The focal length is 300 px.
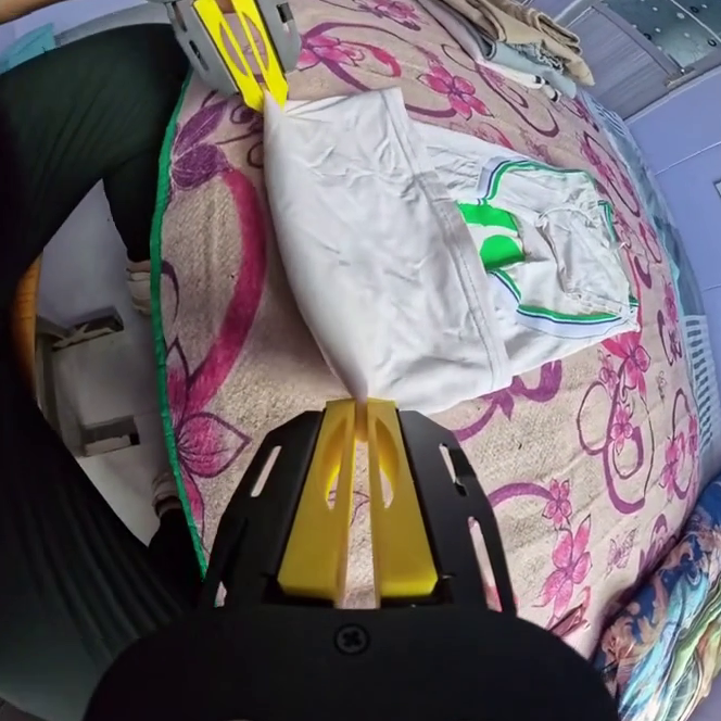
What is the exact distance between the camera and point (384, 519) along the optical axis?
0.069 metres

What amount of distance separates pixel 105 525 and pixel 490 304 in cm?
33.2

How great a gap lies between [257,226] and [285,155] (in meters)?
0.055

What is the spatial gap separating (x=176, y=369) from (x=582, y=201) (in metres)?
0.545

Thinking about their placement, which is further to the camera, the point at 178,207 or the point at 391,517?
the point at 178,207

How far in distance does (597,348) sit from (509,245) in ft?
0.604

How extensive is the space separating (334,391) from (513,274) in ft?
0.639

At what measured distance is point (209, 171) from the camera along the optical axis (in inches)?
8.08

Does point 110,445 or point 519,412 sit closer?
point 519,412

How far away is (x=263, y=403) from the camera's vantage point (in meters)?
0.190

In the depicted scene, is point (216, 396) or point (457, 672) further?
point (216, 396)

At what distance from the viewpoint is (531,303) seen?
274 mm

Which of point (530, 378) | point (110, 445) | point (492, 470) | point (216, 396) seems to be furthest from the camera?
point (110, 445)

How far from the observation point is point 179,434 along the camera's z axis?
0.192 meters

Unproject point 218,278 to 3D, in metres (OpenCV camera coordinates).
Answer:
(-0.096, -0.058, 0.195)

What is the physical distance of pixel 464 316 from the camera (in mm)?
203

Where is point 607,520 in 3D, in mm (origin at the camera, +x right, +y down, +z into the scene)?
(327, 195, 283)

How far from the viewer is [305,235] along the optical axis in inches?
7.19

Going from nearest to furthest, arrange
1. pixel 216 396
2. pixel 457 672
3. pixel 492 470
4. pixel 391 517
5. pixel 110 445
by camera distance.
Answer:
pixel 457 672
pixel 391 517
pixel 216 396
pixel 492 470
pixel 110 445

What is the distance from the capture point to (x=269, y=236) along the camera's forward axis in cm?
20.1

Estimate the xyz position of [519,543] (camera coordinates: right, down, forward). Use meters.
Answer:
(0.148, 0.162, 0.224)

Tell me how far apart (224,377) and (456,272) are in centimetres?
17.3

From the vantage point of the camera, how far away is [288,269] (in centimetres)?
17.9
